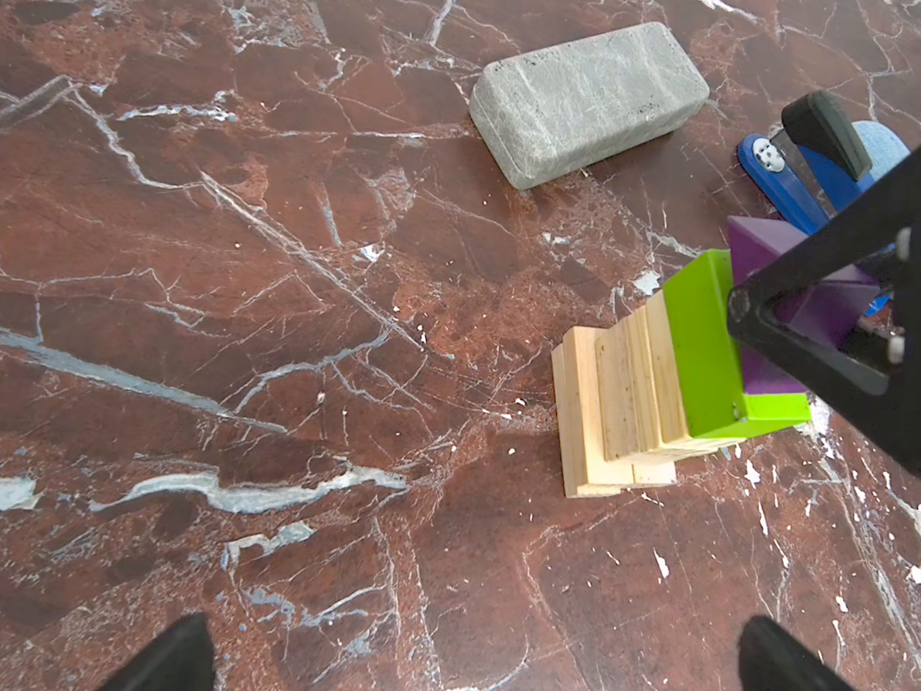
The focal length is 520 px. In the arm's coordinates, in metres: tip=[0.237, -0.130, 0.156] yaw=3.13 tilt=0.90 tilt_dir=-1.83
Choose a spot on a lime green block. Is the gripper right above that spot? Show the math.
Lime green block: pixel (702, 341)
Going straight down, the gripper lands at: (371, 615)
Gap right in the image ≈ 0.101 m
Gap up in the image ≈ 0.089 m
Image right, in the arm's axes = (cos(yaw), sin(yaw)) = (cos(3.13), sin(3.13)) = (-1.000, 0.012)
Image up, in the arm's axes = (-sin(yaw), cos(yaw)) = (-0.012, -1.000)
Move = gap right · image right + gap up · image up = 0.101 · (-1.000, 0.012) + 0.089 · (-0.012, -1.000) = (-0.102, -0.088) m
Target = tip + move = (0.237, -0.130) + (-0.102, -0.088) = (0.135, -0.218) m
Length of the move = √((-0.102)² + (-0.088)²) = 0.135 m
Lined up (within 0.02 m)? 0.135 ≥ 0.02, so no
